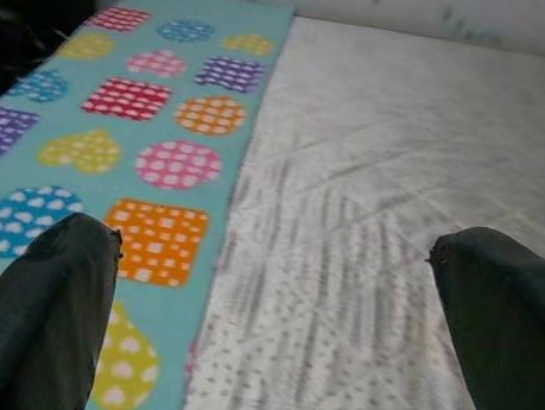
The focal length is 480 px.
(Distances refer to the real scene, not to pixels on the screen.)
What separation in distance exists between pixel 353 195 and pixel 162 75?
17.92 inches

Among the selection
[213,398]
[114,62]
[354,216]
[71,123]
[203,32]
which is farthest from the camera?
[203,32]

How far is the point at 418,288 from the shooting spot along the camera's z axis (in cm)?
59.9

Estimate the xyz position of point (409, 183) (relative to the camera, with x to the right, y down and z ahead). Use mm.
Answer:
(209, -32, 766)

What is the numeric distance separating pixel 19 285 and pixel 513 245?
81 mm

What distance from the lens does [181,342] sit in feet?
1.614

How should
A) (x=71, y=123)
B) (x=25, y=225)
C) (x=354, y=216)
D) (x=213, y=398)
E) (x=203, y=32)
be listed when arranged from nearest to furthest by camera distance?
(x=213, y=398)
(x=25, y=225)
(x=354, y=216)
(x=71, y=123)
(x=203, y=32)

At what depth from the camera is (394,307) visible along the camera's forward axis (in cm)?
57.0

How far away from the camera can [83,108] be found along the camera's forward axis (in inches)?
31.89

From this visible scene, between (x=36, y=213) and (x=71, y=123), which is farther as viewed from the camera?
(x=71, y=123)

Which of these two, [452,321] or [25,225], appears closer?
[452,321]

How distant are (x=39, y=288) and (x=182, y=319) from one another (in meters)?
0.466

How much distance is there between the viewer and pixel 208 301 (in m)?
0.540

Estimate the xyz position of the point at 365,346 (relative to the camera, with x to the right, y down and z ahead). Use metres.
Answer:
(0.098, 0.151, 0.522)

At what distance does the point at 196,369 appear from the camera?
0.476 metres

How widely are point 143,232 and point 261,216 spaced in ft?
0.526

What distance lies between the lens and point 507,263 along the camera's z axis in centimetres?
8.2

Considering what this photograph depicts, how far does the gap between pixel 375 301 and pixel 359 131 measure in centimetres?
38.5

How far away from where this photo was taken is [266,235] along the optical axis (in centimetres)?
63.4

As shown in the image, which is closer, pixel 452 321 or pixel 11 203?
pixel 452 321

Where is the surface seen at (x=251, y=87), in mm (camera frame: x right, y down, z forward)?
(-42, -225, 940)

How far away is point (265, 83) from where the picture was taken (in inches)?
37.96

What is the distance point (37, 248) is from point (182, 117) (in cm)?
77.5
